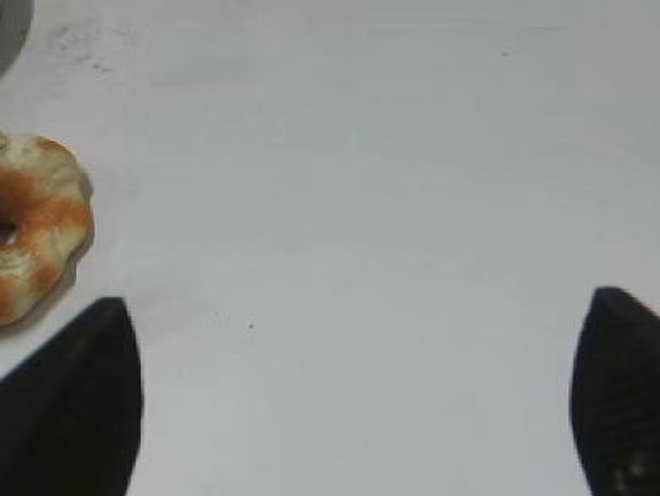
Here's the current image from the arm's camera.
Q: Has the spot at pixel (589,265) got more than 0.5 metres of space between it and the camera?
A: Nope
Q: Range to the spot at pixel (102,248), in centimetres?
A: 40.2 centimetres
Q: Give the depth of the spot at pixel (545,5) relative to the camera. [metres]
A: 0.470 metres
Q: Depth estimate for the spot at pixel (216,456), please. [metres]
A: 0.346 metres
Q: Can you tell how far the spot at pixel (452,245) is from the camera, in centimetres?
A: 38.9 centimetres
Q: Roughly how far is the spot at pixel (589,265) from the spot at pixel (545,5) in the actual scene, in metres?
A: 0.175 metres
